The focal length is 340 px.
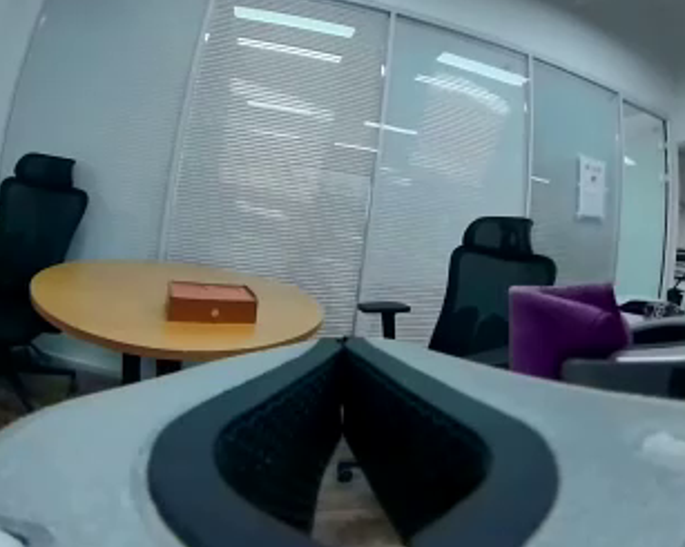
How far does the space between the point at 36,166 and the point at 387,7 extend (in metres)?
2.304

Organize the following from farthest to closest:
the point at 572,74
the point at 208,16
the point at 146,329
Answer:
the point at 572,74, the point at 208,16, the point at 146,329

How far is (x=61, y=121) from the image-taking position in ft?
4.812

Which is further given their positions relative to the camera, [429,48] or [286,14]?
[429,48]

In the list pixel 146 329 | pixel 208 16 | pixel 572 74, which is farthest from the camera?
pixel 572 74

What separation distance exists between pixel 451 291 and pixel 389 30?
163.5 cm

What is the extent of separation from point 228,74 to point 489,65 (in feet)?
5.858

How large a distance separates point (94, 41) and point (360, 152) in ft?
5.781

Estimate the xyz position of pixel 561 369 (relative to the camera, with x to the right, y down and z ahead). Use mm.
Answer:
(121, 60, 176)

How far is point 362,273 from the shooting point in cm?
200.0

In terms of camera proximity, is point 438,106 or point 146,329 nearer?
point 146,329

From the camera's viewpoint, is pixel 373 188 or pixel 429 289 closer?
pixel 373 188

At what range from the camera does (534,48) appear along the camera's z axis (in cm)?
198.8

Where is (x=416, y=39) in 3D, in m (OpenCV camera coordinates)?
(0.489, -1.493, 1.788)

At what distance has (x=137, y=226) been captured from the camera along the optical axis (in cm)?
170.2

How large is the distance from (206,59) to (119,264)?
1209 mm

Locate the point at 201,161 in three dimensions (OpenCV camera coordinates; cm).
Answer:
(-77.8, -57.9, 169.1)

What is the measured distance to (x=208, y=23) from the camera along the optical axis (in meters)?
1.513

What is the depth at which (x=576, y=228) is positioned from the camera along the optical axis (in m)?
2.348

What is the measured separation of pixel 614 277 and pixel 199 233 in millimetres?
3289

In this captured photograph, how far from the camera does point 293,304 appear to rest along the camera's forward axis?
4.215ft

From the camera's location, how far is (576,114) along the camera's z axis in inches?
85.54

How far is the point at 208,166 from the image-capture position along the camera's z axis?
1703 mm
